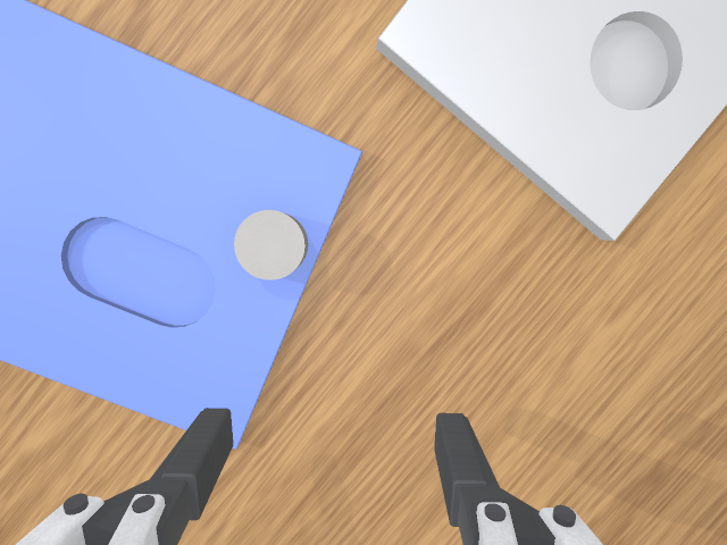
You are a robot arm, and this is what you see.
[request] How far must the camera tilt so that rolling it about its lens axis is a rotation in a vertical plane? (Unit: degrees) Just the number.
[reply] 84
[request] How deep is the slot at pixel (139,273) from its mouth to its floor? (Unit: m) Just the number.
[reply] 0.005
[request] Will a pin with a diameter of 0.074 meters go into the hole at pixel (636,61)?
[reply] Nope.
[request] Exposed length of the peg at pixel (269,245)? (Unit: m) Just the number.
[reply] 0.018
